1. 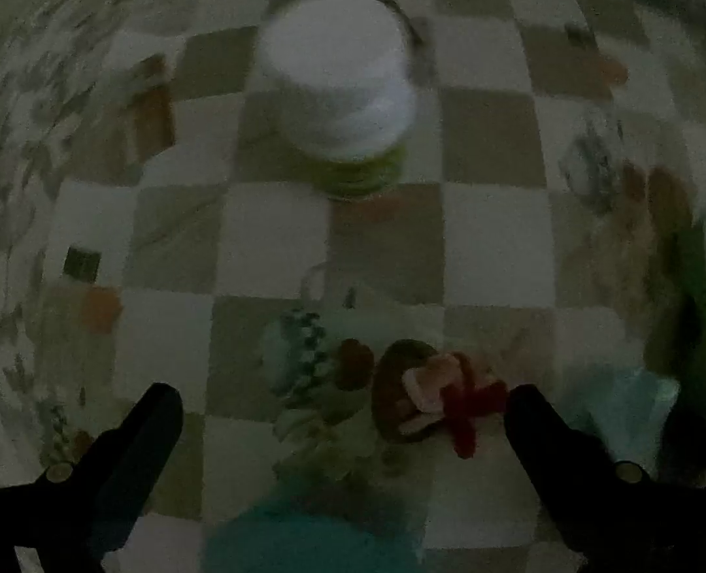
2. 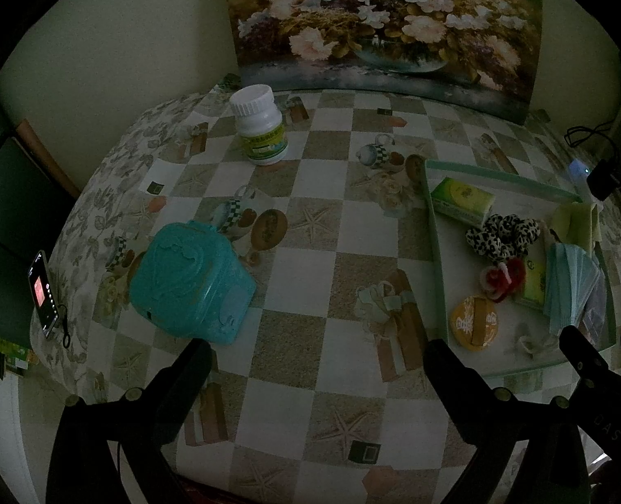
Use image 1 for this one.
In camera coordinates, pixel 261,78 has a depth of 23.0 cm.
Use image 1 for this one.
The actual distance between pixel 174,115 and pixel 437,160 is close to 17.3 cm.
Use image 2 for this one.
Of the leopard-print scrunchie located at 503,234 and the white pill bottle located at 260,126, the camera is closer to the leopard-print scrunchie.
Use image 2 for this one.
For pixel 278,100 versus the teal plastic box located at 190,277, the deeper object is pixel 278,100.
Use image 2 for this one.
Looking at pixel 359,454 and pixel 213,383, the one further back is pixel 213,383.
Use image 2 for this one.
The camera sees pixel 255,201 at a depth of 29.7 cm.
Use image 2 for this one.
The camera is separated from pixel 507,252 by 18.9 cm.
